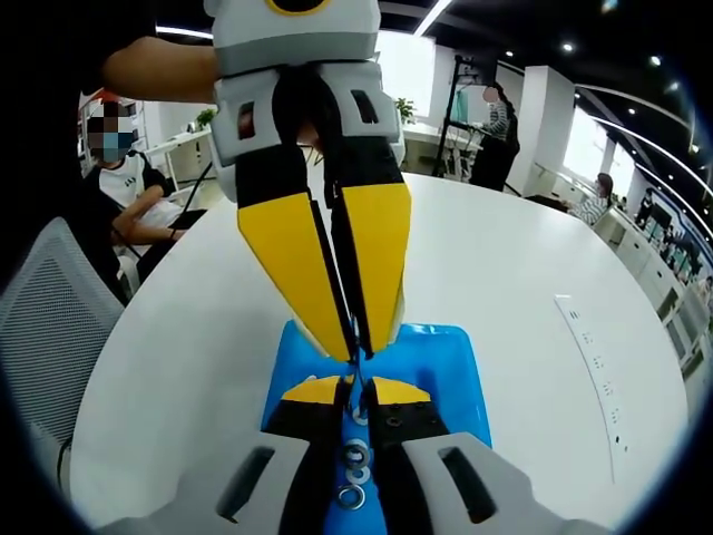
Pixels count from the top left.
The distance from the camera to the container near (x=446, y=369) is 15.4 cm.
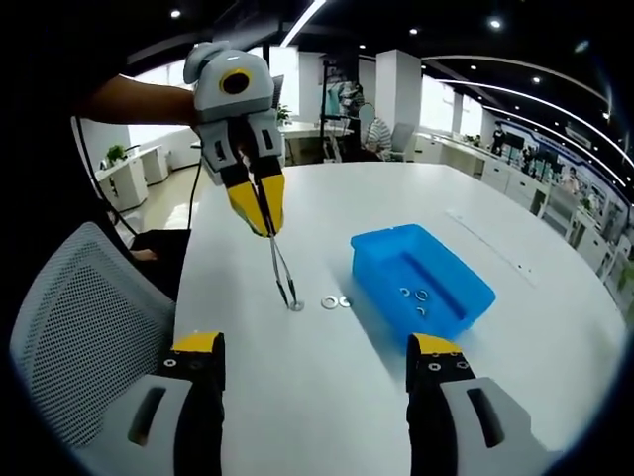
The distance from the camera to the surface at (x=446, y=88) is 361.6 cm.
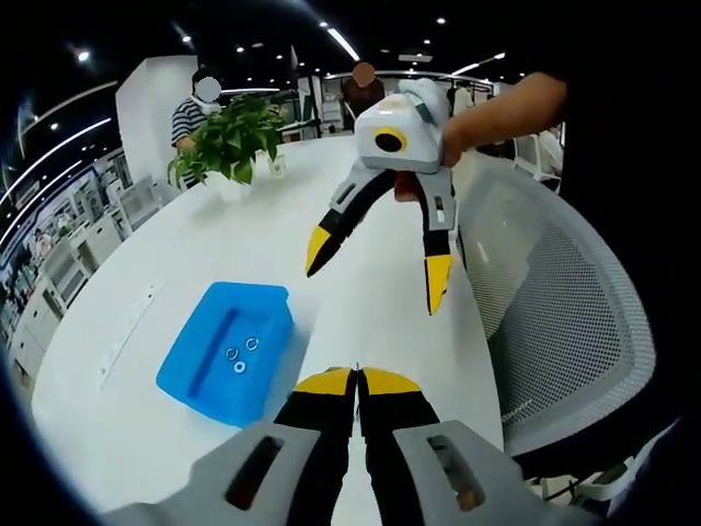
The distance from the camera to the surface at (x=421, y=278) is 33.0 cm.
